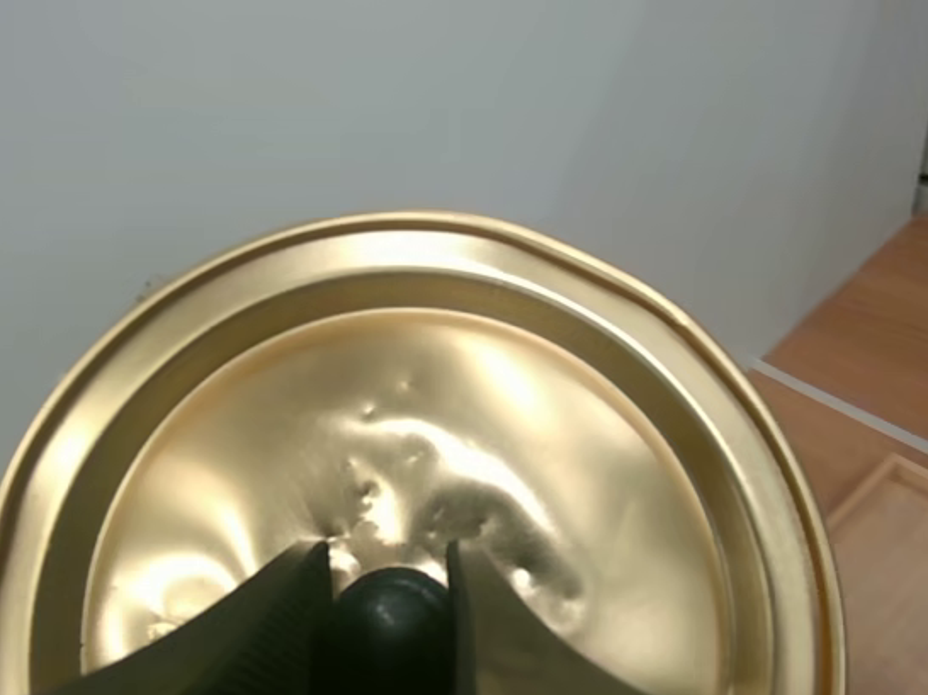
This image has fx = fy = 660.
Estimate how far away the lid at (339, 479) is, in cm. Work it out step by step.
Physical span ≈ 16.3 cm
Edge pixels: (23, 442), (823, 537)
Span in the image = √((823 - 23)² + (537 - 442)²) = 806 px
Distance from the camera = focal length · physical span / span in the image = 660 · 16.3 / 806 = 13.3 cm
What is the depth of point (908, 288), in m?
0.641
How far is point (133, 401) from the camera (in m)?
0.140
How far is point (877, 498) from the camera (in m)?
0.515
